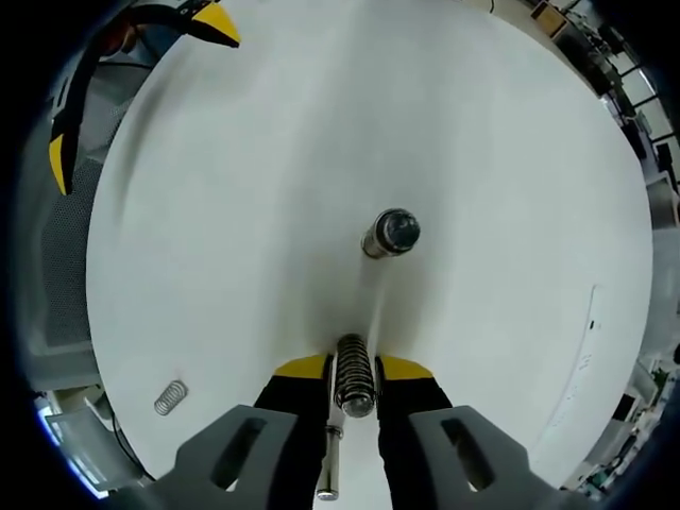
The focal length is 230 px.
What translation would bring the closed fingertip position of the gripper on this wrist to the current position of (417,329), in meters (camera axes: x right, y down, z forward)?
(0.037, -0.019, 0.000)

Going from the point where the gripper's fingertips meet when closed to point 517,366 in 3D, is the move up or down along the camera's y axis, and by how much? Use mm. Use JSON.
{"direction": "down", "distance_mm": 25}

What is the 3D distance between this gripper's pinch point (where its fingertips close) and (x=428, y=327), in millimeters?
49

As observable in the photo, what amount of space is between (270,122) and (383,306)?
5.43 inches

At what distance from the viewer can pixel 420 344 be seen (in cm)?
12.6

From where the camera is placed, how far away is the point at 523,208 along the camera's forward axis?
0.129 metres

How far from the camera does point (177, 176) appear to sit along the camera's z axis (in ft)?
0.397

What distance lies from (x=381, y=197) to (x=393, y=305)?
6.3 cm

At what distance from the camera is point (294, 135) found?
124 mm

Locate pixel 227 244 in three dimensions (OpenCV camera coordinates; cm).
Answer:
(-7.4, -0.9, 12.2)

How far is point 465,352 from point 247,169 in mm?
185

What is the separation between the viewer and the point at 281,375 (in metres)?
0.082

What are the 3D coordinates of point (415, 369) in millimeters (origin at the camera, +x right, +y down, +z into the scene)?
(29, 49, 88)

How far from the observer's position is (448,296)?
126mm

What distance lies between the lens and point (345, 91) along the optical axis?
0.410 feet

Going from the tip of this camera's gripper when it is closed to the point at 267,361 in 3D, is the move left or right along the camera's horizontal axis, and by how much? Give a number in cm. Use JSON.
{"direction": "left", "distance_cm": 5.5}

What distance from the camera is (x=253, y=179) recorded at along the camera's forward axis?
0.403ft

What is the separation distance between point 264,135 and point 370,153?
70mm

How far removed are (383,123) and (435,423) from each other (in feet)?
0.511

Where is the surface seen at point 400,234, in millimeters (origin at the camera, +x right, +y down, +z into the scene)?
(15, -7, 66)

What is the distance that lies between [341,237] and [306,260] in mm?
23

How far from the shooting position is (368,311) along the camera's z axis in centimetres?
12.5
